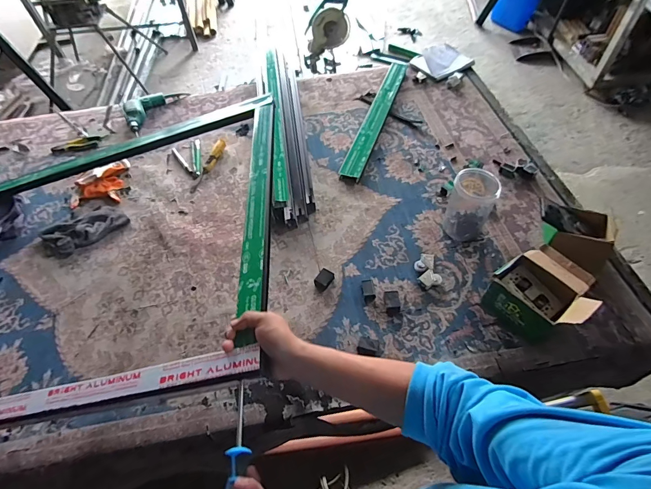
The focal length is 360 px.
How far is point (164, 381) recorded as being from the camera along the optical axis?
51.0 centimetres

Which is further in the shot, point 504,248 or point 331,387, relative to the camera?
point 504,248

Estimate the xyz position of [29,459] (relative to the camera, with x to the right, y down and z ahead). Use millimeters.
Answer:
(-560, 408, 684)

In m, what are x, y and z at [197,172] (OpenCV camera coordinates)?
(-0.408, -0.229, 1.151)

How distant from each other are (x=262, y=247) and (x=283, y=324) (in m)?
0.162

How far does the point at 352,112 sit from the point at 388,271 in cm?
67.5

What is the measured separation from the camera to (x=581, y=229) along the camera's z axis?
2.906ft

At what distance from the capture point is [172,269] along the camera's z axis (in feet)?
3.073

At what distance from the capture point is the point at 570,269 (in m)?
0.835

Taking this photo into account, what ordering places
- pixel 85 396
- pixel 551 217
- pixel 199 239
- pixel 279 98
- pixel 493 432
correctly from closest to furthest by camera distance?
pixel 493 432 < pixel 85 396 < pixel 551 217 < pixel 199 239 < pixel 279 98

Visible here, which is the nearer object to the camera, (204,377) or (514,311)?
(204,377)

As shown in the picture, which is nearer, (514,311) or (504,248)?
(514,311)

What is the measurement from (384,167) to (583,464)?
0.960 meters

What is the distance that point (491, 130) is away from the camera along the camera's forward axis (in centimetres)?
121.4

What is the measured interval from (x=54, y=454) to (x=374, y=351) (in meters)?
0.642

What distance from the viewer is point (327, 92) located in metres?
1.400

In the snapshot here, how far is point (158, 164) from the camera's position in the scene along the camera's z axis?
1.195m

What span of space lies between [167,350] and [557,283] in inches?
33.89

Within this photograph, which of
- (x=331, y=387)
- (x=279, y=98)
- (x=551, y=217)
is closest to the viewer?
(x=331, y=387)

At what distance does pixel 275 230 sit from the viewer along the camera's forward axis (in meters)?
0.993

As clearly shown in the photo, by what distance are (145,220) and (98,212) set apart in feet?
0.506

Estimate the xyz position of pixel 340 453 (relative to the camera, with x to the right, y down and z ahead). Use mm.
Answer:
(57, 771, 1331)

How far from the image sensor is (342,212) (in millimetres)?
1023
